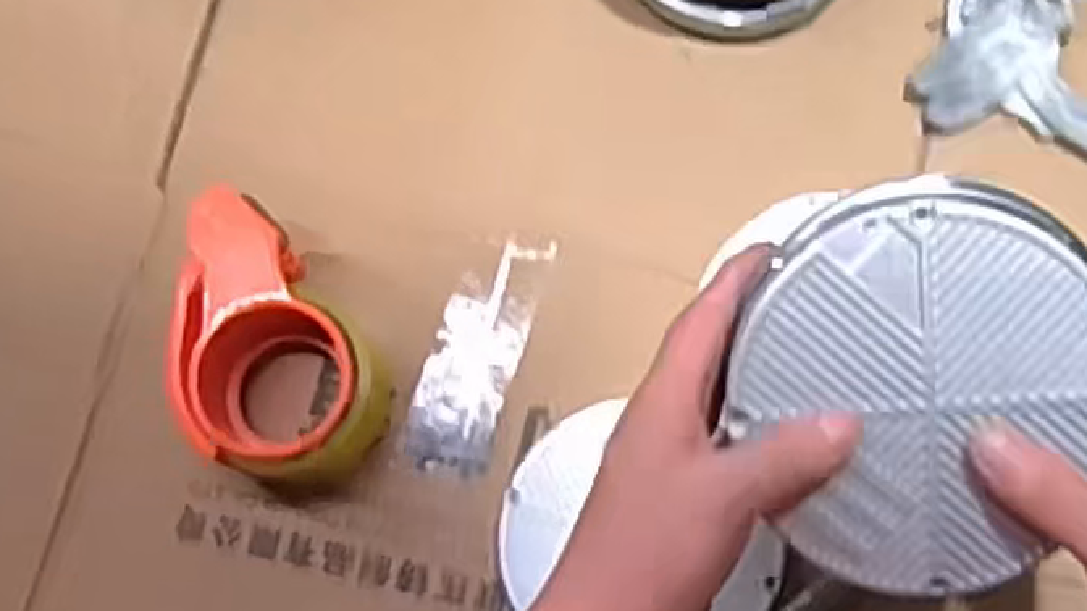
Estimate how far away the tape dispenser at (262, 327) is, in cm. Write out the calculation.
Edges: (186, 216), (362, 465)
True span ≈ 15.4 cm
Apparent span = √((362 - 186)² + (465 - 216)²) = 305 px
Focal length ≈ 1280 px
Depth = focal length × true span / apparent span = 1280 × 15.4 / 305 = 64.6 cm
